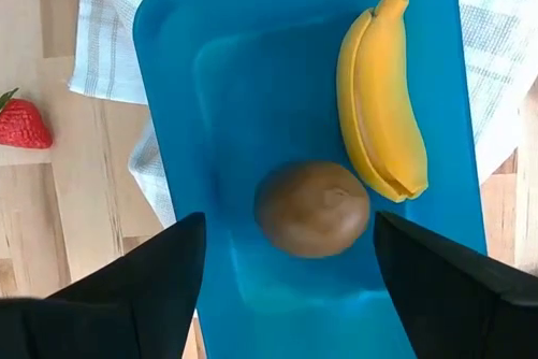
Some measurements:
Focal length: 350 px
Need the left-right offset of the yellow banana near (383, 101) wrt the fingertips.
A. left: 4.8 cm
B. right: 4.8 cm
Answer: B
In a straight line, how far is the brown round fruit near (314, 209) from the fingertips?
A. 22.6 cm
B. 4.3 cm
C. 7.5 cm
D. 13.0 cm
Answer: B
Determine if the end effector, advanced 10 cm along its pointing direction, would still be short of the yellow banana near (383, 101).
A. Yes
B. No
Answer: B
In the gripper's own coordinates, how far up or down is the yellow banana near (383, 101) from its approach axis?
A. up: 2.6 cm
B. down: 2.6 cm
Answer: A
